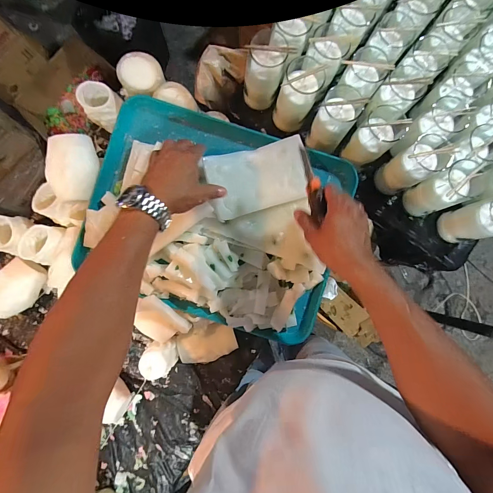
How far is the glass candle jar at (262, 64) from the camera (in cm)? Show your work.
Edge pixels: (272, 28), (256, 110)
Physical size ≈ 16.3 cm
Size in the image = √((272 - 256)² + (110 - 28)²) = 84 px
Focal length ≈ 290 px
Depth = focal length × physical size / size in the image = 290 × 16.3 / 84 = 56.3 cm
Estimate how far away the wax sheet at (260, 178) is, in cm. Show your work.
Edge pixels: (202, 169), (302, 145)
Physical size ≈ 18.0 cm
Size in the image = √((302 - 202)² + (169 - 145)²) = 103 px
Depth = focal length × physical size / size in the image = 290 × 18.0 / 103 = 50.7 cm
